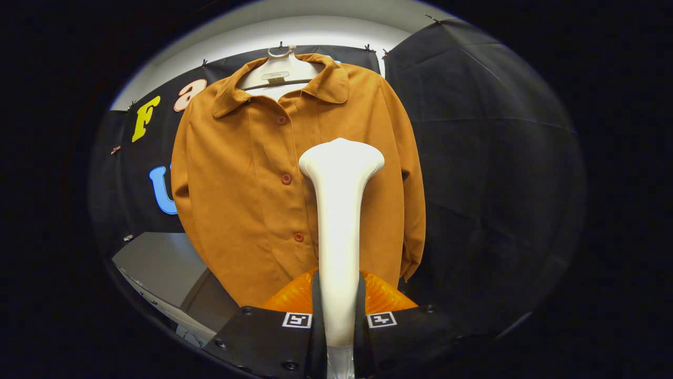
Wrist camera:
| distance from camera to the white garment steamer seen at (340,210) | 0.126 meters. |
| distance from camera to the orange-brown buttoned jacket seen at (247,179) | 0.221 meters. |
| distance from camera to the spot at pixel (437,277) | 0.611 meters. |
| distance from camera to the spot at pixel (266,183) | 0.226 meters. |
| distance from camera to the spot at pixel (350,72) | 0.223 meters. |
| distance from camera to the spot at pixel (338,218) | 0.124 meters. |
